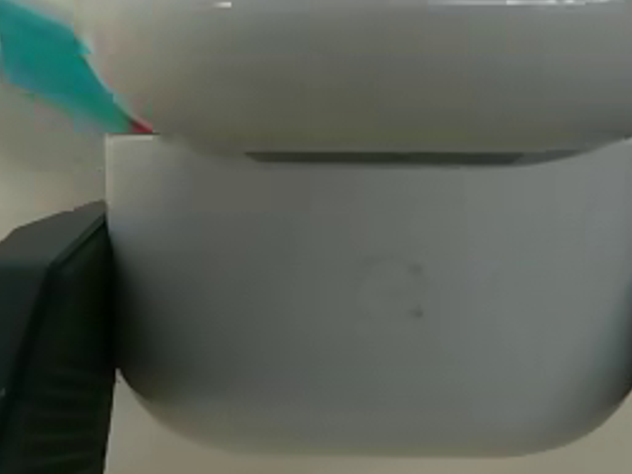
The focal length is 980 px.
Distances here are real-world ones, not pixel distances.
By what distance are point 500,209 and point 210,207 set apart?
0.024 meters

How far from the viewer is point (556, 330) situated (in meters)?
0.083

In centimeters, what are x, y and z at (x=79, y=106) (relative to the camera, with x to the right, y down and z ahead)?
(-8.6, -4.8, 35.0)

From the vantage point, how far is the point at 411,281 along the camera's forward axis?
0.082 metres

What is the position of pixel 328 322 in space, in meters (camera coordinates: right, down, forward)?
(0.001, 0.007, 0.083)

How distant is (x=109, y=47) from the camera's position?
3.00 inches

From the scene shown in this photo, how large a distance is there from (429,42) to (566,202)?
1.9 centimetres

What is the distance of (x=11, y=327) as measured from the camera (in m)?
0.071

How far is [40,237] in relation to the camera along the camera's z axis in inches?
3.41

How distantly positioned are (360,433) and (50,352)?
28 mm

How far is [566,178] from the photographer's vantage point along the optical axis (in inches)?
3.17

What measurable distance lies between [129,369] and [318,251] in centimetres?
2.3

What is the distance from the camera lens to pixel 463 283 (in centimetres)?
8.2

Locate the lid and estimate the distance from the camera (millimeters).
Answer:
(402, 20), 72 millimeters

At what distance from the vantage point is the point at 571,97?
74 mm
